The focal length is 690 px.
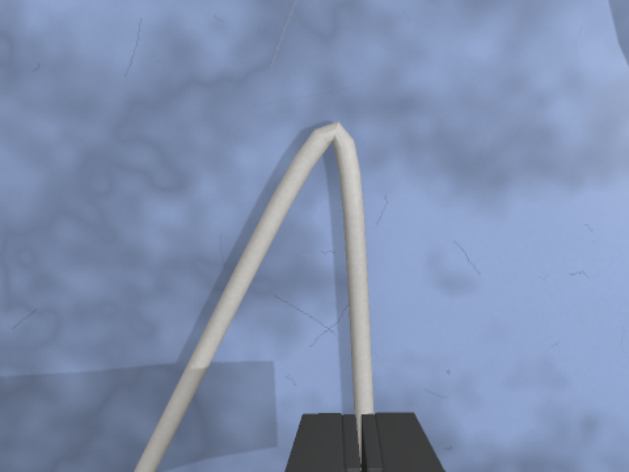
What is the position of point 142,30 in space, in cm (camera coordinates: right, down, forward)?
(-3.1, -3.7, 12.4)

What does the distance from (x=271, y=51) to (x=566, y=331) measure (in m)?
0.079

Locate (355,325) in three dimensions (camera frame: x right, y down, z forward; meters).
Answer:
(0.008, 0.017, 0.132)

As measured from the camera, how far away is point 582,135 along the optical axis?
12.8cm

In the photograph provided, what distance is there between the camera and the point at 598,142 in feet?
0.421

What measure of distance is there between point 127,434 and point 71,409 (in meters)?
0.012

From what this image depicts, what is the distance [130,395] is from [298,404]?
3.4 centimetres

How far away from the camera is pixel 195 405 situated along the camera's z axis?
0.139 m

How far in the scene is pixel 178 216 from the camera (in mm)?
131

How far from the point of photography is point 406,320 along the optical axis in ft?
0.445

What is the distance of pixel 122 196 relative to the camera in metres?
0.130

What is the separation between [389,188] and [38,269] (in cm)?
7.0

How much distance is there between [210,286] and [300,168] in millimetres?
30

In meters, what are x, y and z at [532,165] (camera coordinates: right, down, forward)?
(0.041, -0.013, 0.129)

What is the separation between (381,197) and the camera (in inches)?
5.13

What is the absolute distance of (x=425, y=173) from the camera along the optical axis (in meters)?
0.129

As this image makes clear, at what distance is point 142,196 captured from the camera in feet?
0.428
